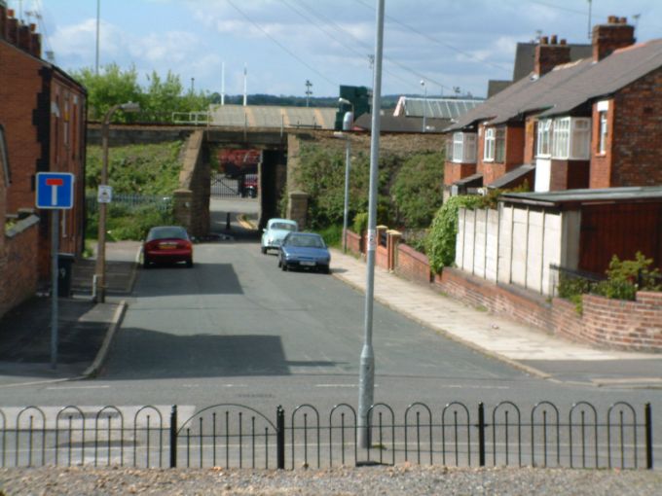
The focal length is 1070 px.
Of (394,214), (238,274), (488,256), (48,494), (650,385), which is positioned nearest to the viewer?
(48,494)

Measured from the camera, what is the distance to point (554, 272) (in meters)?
26.5

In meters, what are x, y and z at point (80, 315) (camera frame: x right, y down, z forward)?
(-6.25, 1.69, 26.69)

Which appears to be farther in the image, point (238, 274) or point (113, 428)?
point (238, 274)

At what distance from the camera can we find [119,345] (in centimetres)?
2288

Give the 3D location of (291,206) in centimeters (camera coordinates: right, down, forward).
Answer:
(-215, -226, 5850)

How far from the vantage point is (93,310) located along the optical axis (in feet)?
91.6

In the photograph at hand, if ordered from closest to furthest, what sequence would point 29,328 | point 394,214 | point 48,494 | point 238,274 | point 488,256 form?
point 48,494
point 29,328
point 488,256
point 238,274
point 394,214

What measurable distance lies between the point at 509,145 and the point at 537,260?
1698 cm

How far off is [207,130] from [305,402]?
5114 cm

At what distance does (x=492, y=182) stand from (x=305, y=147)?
20.5m

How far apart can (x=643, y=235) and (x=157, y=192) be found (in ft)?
122

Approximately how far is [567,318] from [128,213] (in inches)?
1421

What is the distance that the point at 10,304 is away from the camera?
25.4 metres

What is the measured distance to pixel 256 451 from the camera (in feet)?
41.6

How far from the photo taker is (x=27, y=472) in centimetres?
1085

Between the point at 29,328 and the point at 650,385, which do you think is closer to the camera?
the point at 650,385

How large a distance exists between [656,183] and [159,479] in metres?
25.9

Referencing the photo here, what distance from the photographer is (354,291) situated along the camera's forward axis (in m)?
36.9

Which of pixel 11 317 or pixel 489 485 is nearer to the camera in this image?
pixel 489 485

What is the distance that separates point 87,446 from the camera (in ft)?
41.2

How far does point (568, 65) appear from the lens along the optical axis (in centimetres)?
4888

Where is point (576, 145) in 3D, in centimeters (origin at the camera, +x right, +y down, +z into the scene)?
(810, -338, 3528)
